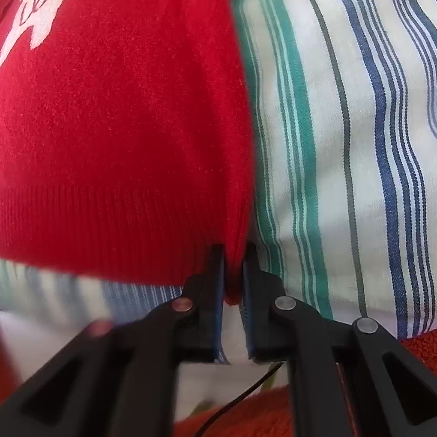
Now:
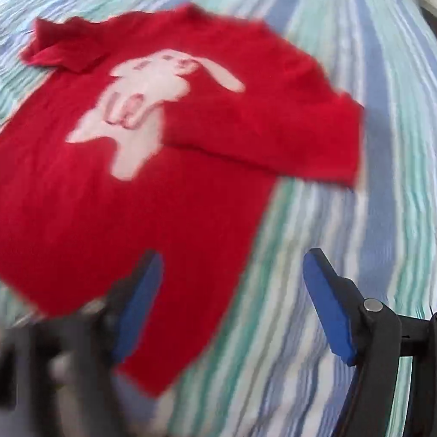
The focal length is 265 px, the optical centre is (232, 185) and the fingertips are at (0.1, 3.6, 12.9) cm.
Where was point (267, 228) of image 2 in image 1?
out of view
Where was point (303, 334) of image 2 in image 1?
[396, 48]
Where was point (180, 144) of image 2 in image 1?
out of view
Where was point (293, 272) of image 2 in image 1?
out of view
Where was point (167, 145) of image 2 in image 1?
out of view
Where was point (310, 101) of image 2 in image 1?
out of view
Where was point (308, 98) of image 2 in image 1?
out of view
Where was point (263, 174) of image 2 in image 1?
out of view
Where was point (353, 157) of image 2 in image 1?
out of view
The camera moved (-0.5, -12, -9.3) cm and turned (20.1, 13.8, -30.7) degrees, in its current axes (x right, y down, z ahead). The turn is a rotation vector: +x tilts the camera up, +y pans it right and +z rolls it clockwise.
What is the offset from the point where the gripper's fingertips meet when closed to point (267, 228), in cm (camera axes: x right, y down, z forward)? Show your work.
Same point in image 1: out of view, so can't triangulate
Depth ≈ 24.8 cm
Right of the camera = (x − centre x) × depth / focal length = (267 − 232) × 24.8 / 265 = 3.3 cm
Down from the camera = (y − centre y) × depth / focal length = (228 − 185) × 24.8 / 265 = 4.0 cm
Offset = (right, down, depth) − fingertips = (3.3, 4.0, 24.8) − (0.1, 3.6, 12.9) = (3.2, 0.4, 11.9) cm
Between the fingers? no
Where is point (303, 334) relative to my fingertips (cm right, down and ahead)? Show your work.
Same point in image 1: (396, 48)
Lens distortion: too large to triangulate
Depth ≈ 20.4 cm
Right of the camera ≈ 6.3 cm
Down from the camera ≈ 13.4 cm
Offset = (right, down, depth) − fingertips = (6.3, 13.4, 20.4) − (0.1, 3.6, 12.9) = (6.2, 9.8, 7.5) cm
Between the fingers? no
